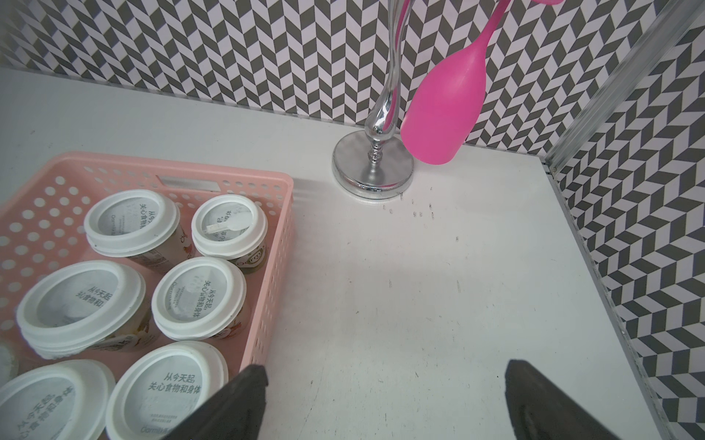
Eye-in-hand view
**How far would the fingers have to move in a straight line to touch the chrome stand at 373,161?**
Roughly 37.5 cm

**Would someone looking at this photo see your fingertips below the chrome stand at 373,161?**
Yes

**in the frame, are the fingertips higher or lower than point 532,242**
Lower

